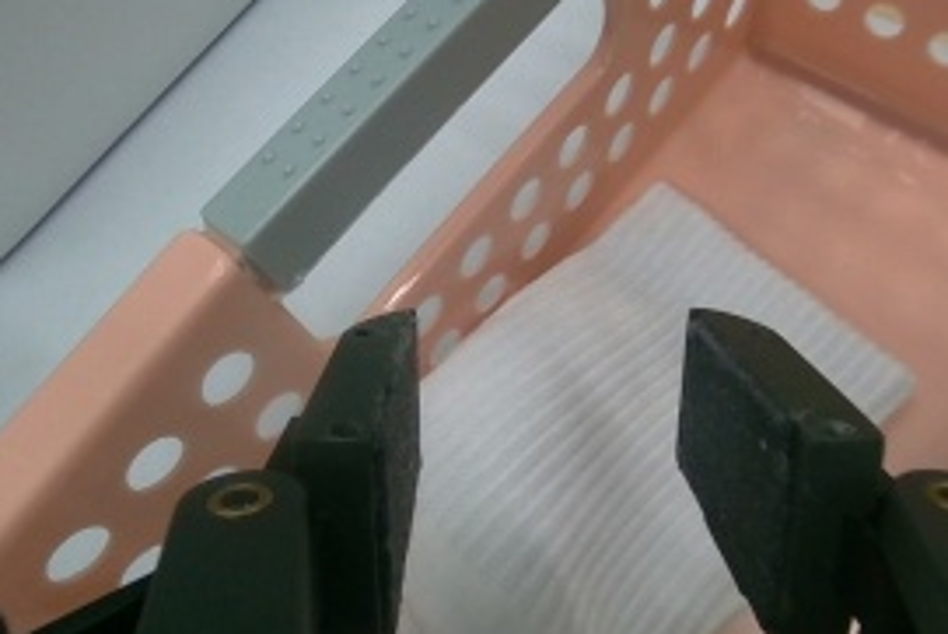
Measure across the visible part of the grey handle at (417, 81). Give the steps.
True size ≈ 1.5 cm
Endpoints: (372, 36), (449, 113)
Apparent size = √((449 - 372)² + (113 - 36)²) = 109 px
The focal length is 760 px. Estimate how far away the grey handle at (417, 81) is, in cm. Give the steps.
Depth = focal length · true size / apparent size = 760 · 1.5 / 109 = 10.5 cm
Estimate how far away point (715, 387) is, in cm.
8.9
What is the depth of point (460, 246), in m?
0.14
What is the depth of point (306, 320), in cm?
18.8
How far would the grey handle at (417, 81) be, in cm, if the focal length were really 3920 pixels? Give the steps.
Depth = focal length · true size / apparent size = 3920 · 1.5 / 109 = 53.9 cm
